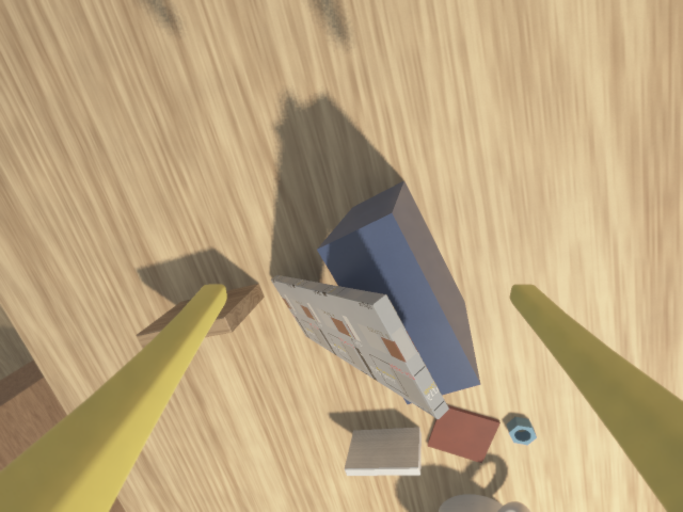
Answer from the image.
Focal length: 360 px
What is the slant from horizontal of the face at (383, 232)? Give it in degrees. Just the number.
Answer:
0
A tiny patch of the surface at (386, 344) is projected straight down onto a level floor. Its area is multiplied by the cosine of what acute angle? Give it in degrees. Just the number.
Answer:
48
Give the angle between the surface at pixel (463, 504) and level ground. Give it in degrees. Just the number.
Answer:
85
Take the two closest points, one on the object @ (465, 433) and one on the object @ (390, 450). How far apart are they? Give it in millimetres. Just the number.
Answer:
8
